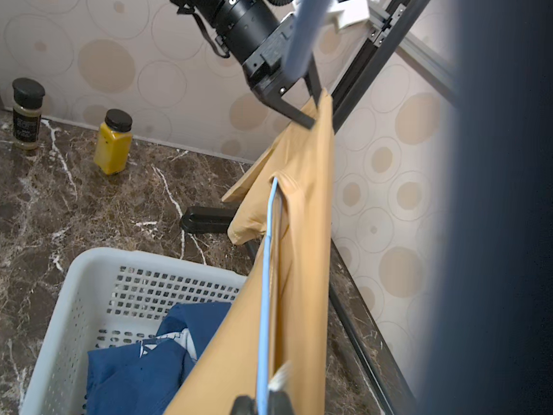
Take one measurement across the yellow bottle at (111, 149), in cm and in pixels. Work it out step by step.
True span: about 11.0 cm
Edges: (107, 173), (120, 110)
Span in pixels = sqrt((120 - 107)^2 + (173 - 110)^2) = 64 px
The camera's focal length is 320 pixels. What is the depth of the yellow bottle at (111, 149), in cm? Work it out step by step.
Distance from the camera = focal length * true span / span in pixels = 320 * 11.0 / 64 = 55.0 cm
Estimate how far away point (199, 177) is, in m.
0.728
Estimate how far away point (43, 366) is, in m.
0.283
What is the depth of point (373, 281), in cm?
76.8
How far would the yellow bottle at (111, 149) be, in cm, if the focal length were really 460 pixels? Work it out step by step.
Distance from the camera = focal length * true span / span in pixels = 460 * 11.0 / 64 = 79.1 cm
